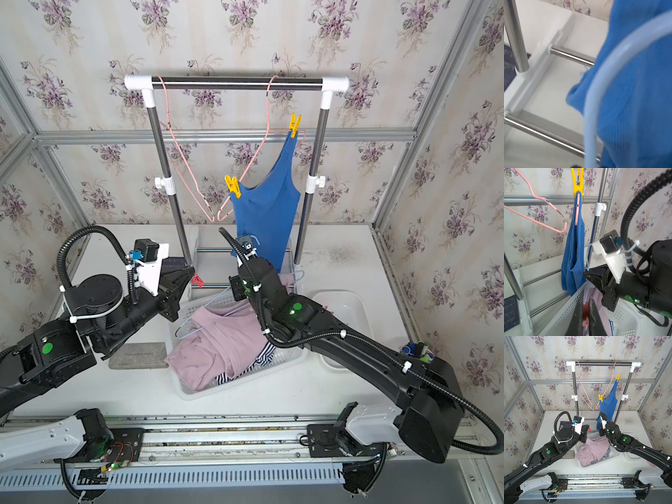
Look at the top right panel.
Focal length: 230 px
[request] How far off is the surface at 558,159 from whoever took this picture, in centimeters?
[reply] 38.0 centimeters
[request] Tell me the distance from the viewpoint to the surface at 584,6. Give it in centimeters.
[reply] 62.3 centimeters
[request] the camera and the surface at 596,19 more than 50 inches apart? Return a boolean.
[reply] false
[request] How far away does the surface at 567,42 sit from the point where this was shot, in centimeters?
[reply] 52.6 centimeters
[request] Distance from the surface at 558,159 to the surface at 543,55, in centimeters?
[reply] 18.4 centimeters
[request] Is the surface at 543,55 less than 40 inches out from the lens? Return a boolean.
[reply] true
